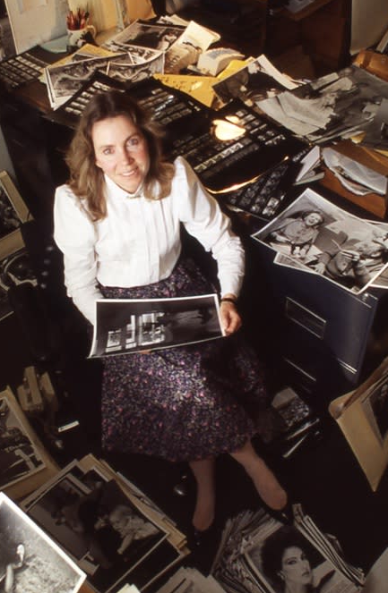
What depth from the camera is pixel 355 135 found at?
1.92m

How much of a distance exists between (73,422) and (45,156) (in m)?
0.97

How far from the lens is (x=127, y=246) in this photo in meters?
1.85

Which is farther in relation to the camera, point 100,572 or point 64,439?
point 64,439

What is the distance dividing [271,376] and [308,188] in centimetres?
65

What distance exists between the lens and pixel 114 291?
1898 mm

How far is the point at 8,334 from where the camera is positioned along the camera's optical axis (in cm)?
255

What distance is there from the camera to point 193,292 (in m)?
1.93

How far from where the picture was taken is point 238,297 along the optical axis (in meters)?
1.92

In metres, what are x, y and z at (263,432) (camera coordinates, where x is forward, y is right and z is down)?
(2.00, 0.22, 0.43)

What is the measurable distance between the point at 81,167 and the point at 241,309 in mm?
727

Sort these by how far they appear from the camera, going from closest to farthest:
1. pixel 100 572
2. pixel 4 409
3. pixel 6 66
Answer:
1. pixel 100 572
2. pixel 4 409
3. pixel 6 66

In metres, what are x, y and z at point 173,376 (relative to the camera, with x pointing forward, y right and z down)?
(1.75, -0.06, 0.22)

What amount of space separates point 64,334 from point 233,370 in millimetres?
498

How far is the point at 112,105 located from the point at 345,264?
733mm

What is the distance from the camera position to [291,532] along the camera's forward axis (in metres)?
1.89

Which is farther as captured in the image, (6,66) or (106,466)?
(6,66)

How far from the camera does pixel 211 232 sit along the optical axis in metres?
1.85

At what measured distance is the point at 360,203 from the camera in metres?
1.90

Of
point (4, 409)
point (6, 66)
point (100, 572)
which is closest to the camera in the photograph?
point (100, 572)

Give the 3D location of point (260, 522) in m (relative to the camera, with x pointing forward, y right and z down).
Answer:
(1.92, 0.21, 0.70)

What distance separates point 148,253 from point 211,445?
1.89 ft

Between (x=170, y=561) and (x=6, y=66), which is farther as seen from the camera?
(x=6, y=66)
